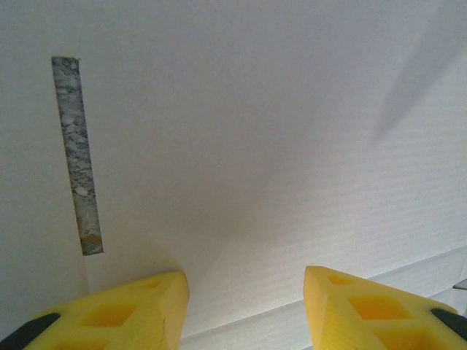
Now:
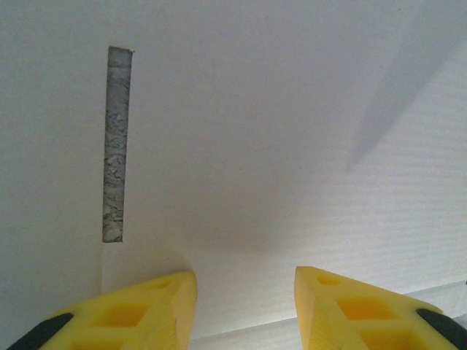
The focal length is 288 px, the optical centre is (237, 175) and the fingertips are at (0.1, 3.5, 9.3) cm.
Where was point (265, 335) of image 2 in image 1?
[267, 321]
